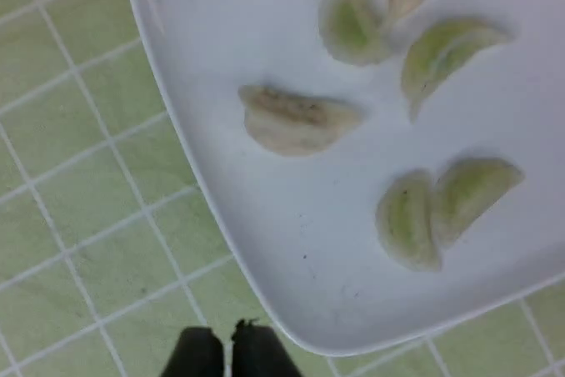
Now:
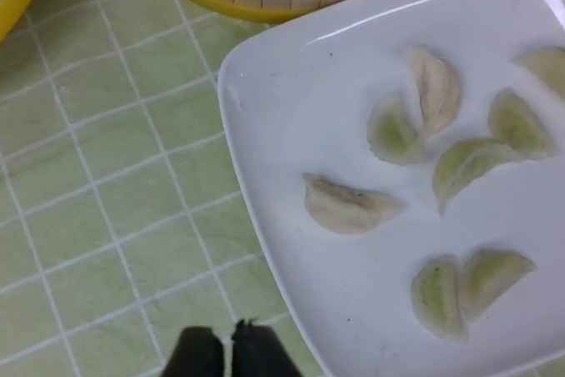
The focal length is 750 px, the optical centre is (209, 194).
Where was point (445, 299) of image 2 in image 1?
[414, 228]
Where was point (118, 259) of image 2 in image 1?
[34, 204]
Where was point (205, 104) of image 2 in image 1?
[118, 1]
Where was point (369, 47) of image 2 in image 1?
out of view
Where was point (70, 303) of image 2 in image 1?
out of view
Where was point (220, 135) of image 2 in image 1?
[137, 42]
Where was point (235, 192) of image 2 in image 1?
[163, 112]
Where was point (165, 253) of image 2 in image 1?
[86, 192]
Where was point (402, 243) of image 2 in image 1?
[365, 160]
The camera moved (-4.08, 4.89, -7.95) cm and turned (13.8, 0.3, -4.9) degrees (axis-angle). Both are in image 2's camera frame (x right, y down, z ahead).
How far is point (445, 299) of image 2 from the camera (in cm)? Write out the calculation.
Same point in image 1: (414, 228)
Lens distortion: small
Corrected for the turn = (414, 228) rotated by (-13.8, -0.3, 4.9) degrees = (407, 433)
Shift in y = 433 − 299 = 134 px
Pixels from centre = 433 − 194 = 239 px
Depth = (focal length × move down − pixels from centre × move ahead) ÷ shift = (750 × 4.89 − 239 × (-7.95)) ÷ 134 = (3667.5 − (-1900.05)) ÷ 134 = 5567.55 ÷ 134 = 41.5 cm
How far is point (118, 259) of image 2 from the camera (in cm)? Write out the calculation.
Same point in image 1: (34, 204)
Lens distortion: small
Corrected for the turn = (34, 204) rotated by (-13.8, -0.3, 4.9) degrees = (16, 373)
Shift in y = 373 − 259 = 114 px
Pixels from centre = 373 − 194 = 179 px
Depth = (focal length × move down − pixels from centre × move ahead) ÷ shift = (750 × 4.89 − 179 × (-7.95)) ÷ 114 = (3667.5 − (-1423.05)) ÷ 114 = 5090.55 ÷ 114 = 44.7 cm
